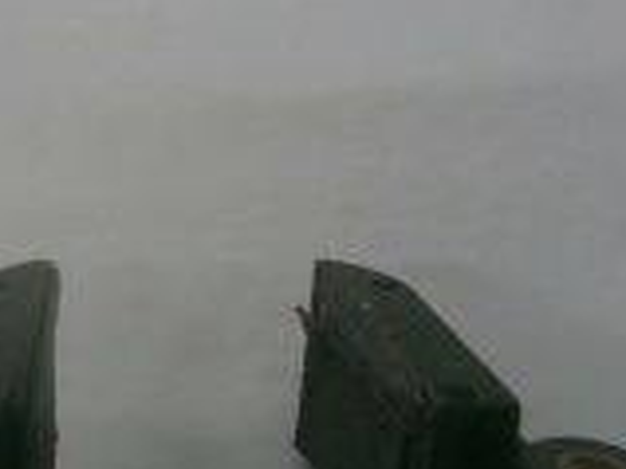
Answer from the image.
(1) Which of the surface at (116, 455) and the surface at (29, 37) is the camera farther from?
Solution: the surface at (29, 37)
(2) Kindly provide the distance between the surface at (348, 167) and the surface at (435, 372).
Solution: around 6.8 centimeters
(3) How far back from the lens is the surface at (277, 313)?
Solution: around 12.6 centimeters
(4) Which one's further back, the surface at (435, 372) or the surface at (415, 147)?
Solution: the surface at (415, 147)
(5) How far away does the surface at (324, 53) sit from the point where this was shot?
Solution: around 15.2 centimeters
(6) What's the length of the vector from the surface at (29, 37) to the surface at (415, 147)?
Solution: around 7.8 centimeters
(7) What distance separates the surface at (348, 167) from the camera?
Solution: around 13.9 centimeters
